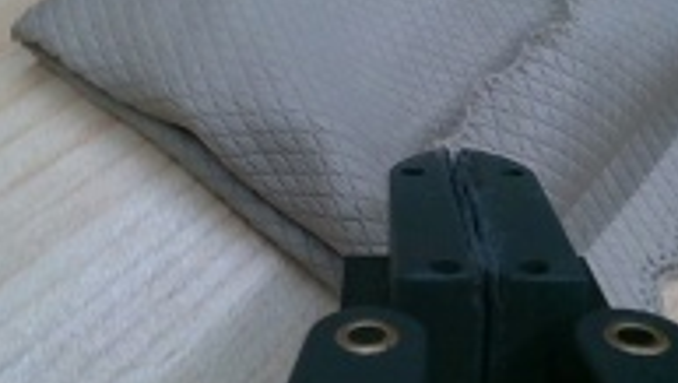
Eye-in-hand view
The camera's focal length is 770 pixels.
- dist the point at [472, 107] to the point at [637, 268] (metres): 0.040
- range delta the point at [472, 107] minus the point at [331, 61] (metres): -0.020
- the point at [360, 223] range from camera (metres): 0.108
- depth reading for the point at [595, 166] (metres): 0.124
